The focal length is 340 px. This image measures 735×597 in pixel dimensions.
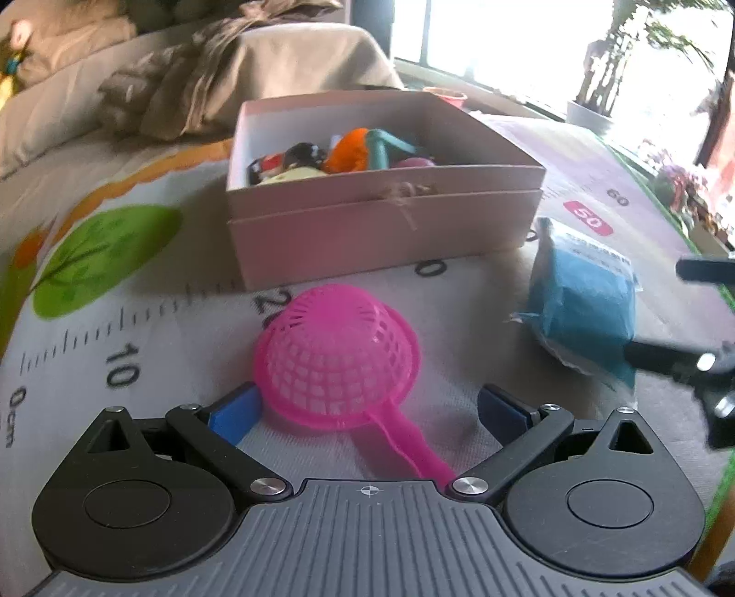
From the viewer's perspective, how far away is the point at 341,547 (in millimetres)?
45

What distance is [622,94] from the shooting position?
1271 millimetres

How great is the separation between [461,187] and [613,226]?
22.1 centimetres

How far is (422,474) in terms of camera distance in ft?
0.434

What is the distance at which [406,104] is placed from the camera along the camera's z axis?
1.045ft

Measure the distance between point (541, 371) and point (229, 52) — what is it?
25.82 inches

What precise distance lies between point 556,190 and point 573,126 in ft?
0.831

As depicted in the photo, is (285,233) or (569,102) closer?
(285,233)

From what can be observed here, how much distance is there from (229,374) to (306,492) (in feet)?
0.390

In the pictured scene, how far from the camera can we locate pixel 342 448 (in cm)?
13.9

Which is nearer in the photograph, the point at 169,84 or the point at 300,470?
the point at 300,470

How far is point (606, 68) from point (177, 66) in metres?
1.925

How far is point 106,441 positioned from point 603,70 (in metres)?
2.143

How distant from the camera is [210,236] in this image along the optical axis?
237mm

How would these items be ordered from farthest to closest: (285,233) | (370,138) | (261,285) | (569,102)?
(569,102) → (370,138) → (261,285) → (285,233)

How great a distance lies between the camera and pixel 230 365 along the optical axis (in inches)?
6.55

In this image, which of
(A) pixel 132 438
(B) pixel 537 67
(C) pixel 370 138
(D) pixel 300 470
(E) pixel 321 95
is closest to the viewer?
(A) pixel 132 438

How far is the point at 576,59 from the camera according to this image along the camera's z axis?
5.186 feet

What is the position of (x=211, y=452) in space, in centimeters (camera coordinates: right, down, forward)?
(-3.7, 3.5, 7.0)

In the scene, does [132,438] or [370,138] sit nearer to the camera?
[132,438]

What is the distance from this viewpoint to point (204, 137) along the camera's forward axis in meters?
0.560

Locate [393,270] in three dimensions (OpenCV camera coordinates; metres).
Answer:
(0.016, -0.021, 0.218)

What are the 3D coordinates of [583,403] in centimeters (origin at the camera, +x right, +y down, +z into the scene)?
(11.7, 5.4, 15.6)
